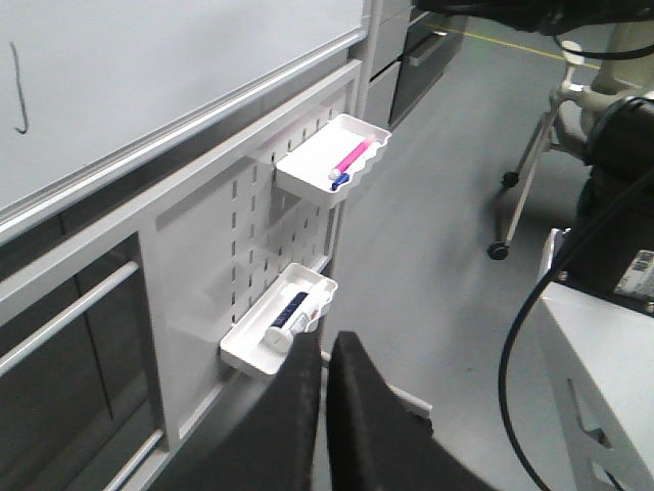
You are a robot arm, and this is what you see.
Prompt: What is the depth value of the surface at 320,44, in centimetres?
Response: The z-distance from the camera to the surface at 320,44 is 59.3 centimetres.

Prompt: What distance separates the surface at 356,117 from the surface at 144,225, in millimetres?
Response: The vector from the surface at 356,117 to the surface at 144,225 has a length of 469 millimetres.

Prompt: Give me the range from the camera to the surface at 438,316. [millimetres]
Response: The camera sees the surface at 438,316 at a depth of 1567 millimetres.

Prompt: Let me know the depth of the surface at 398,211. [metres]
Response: The surface at 398,211 appears at a camera distance of 2.003 metres.

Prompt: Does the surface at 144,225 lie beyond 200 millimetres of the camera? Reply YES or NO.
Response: YES

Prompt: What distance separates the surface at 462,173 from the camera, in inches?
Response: From where the picture was taken, the surface at 462,173 is about 91.0 inches away.

